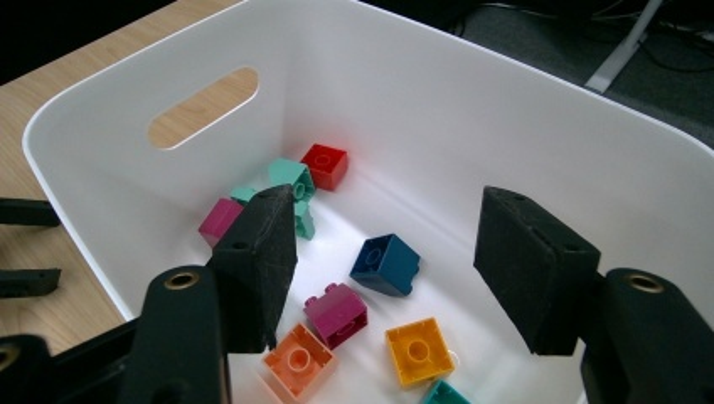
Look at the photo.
Depth of the magenta brick near [335, 312] from the viewer? Roughly is fine. Answer in a sentence. Answer: The estimated depth of the magenta brick near [335, 312] from the camera is 9 inches.
Which of these two is further from the camera: the dark blue brick near [386, 263], the surface at [570, 270]? Answer in a sentence. Answer: Of the dark blue brick near [386, 263] and the surface at [570, 270], the more distant from the viewpoint is the dark blue brick near [386, 263].
Can you tell how far the surface at [100, 172] is from the camera? Roughly is fine. Answer in a sentence. Answer: The photo places the surface at [100, 172] at a depth of 8 inches.
Which of these two is further from the camera: the surface at [191, 81], the surface at [492, 260]? Answer in a sentence. Answer: Comparing how far the surface at [191, 81] and the surface at [492, 260] are from the camera, the farther is the surface at [191, 81].
Determine whether the surface at [115, 137] is positioned farther from the camera than the surface at [634, 90]. True or false? Answer: false
